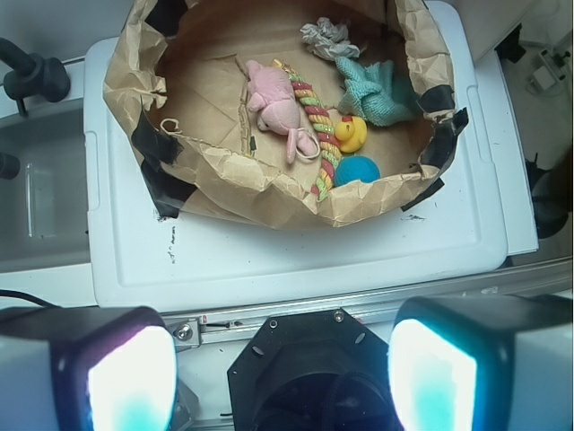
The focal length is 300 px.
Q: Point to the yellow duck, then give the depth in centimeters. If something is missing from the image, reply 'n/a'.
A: column 351, row 134, 27.3 cm
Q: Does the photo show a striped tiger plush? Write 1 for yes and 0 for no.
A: 0
